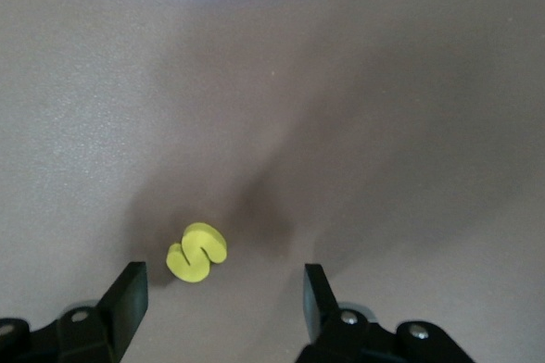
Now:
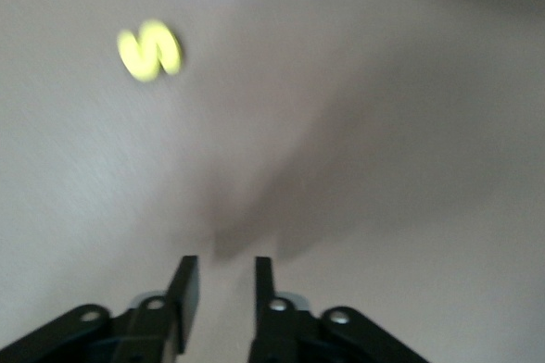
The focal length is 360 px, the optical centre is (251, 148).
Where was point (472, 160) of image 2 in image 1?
[471, 31]
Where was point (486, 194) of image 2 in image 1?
[488, 74]
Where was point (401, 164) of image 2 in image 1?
[387, 37]
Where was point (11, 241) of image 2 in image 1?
out of view
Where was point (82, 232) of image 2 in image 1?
[3, 134]
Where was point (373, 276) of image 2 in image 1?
[358, 179]
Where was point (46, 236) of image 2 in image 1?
out of view
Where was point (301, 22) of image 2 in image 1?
out of view
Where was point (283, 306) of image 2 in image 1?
on the gripper
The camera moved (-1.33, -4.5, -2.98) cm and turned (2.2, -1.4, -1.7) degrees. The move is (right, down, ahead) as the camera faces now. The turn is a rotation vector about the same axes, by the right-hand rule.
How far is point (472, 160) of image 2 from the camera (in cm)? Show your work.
In image 1: (471, 31)
Lens distortion: small
With the camera's turn undone = (471, 31) rotated by (-2.2, 1.4, 1.7) degrees = (484, 51)
Shift in y = 51 - 160 = -109 px
Pixels from centre = 51 - 148 = -97 px
Depth = (focal length * move down - pixels from centre * move ahead) / shift = (360 * (-4.5) - (-97) * (-2.98)) / (-109) = (-1620 - 289.06) / (-109) = -1909.06 / (-109) = 17.5 cm
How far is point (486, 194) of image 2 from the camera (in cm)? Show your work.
In image 1: (488, 74)
Lens distortion: small
With the camera's turn undone = (488, 74) rotated by (-2.2, 1.4, 1.7) degrees = (501, 94)
Shift in y = 94 - 194 = -100 px
Pixels from centre = 94 - 148 = -54 px
Depth = (focal length * move down - pixels from centre * move ahead) / shift = (360 * (-4.5) - (-54) * (-2.98)) / (-100) = (-1620 - 160.92) / (-100) = -1780.92 / (-100) = 17.8 cm
